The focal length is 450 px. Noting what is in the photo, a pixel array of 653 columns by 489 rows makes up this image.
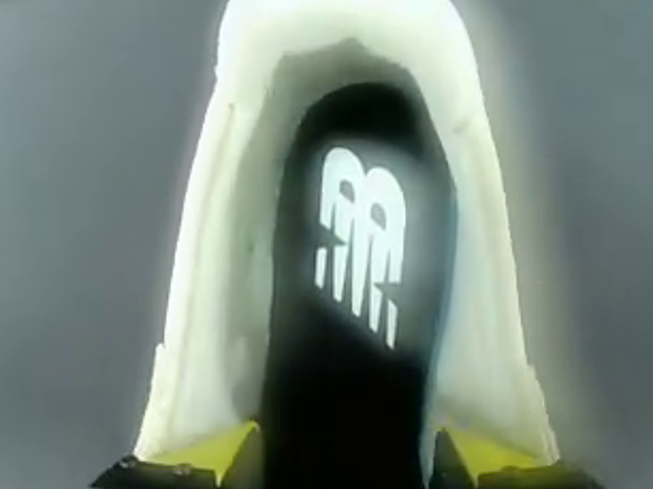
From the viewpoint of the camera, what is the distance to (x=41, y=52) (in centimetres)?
18.4

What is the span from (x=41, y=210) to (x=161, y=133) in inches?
2.89

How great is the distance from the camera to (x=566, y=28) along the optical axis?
17.0 cm

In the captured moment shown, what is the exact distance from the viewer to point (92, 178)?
18.5 centimetres

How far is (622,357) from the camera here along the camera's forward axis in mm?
176

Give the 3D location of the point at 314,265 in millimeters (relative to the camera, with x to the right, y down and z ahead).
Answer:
(-4, 7, 142)

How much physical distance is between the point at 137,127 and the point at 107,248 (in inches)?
2.17

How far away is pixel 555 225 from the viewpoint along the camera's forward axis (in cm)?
17.5

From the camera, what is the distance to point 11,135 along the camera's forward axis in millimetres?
187

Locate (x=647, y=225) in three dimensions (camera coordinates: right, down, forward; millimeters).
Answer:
(150, -11, 172)

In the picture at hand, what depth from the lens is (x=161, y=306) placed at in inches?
7.31

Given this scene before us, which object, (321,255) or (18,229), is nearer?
(321,255)

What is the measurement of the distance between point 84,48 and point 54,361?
0.154m

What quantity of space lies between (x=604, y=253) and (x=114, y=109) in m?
0.230

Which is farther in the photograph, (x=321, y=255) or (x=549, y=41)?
(x=549, y=41)

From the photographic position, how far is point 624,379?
0.577 feet

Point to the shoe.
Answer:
[201, 304]

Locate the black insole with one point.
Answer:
(357, 325)
